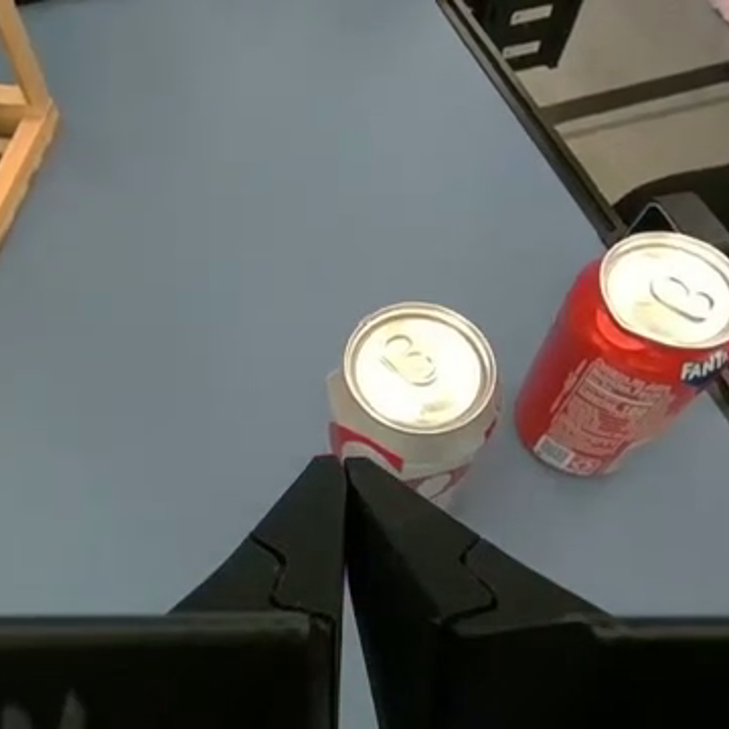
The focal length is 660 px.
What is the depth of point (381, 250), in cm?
41.3
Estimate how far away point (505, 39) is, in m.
0.73
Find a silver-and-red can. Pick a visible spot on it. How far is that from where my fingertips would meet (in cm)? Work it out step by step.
Where the fingertips would meet: at (340, 485), depth: about 11.0 cm
Silver-and-red can: at (644, 337), depth: about 24.3 cm
Ahead = object depth - fingertip depth = 24.3 - 11.0 = 13.3 cm
Right of the fingertips: about 12.6 cm
Down from the fingertips: about -3.2 cm
Total distance = sqrt(ahead^2 + right^2 + down^2) = sqrt(13.3^2 + 12.6^2 + (-3.2)^2) = 18.6 cm
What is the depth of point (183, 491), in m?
0.34
